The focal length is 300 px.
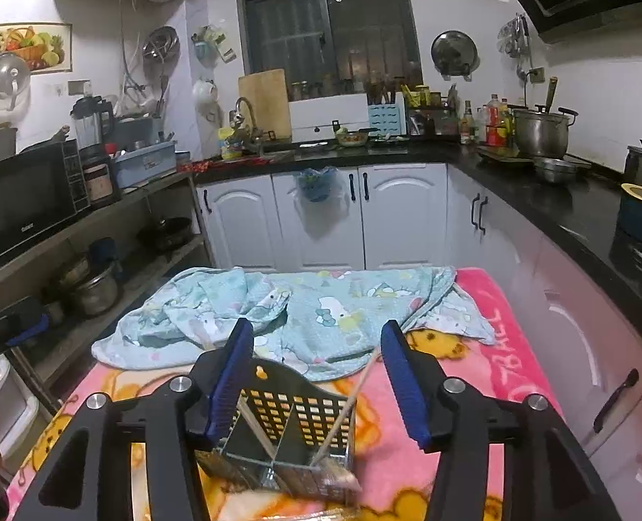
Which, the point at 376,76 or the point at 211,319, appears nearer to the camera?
the point at 211,319

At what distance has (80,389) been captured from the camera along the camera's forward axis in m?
0.394

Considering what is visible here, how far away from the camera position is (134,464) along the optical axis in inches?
10.99

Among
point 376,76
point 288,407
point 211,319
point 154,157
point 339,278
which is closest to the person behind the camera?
point 288,407

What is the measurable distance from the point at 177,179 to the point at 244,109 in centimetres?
59.4

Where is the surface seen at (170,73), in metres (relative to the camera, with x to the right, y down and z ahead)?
(-0.935, -1.158, 1.411)

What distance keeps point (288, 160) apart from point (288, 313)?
1.023 m

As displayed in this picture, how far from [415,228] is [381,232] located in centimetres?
16.5

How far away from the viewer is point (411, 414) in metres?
0.075

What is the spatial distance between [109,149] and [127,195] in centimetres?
23.5

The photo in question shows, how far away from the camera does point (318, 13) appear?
1532mm

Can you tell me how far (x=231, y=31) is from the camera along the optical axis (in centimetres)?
151.5

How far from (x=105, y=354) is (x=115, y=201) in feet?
2.379

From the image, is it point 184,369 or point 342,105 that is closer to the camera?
point 184,369

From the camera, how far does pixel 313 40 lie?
1638 mm

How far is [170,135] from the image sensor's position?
1.250 m

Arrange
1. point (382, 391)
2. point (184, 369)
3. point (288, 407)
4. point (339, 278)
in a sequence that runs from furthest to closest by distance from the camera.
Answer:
point (339, 278) → point (184, 369) → point (382, 391) → point (288, 407)

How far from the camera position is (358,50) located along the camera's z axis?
158.6 centimetres

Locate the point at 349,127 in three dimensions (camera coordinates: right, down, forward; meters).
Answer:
(0.179, -0.821, 1.712)

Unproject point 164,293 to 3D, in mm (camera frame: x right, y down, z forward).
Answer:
(-381, 82, 658)

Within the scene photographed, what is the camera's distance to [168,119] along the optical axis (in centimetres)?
155.9

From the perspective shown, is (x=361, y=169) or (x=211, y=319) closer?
(x=211, y=319)

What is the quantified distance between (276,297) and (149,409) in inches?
19.07
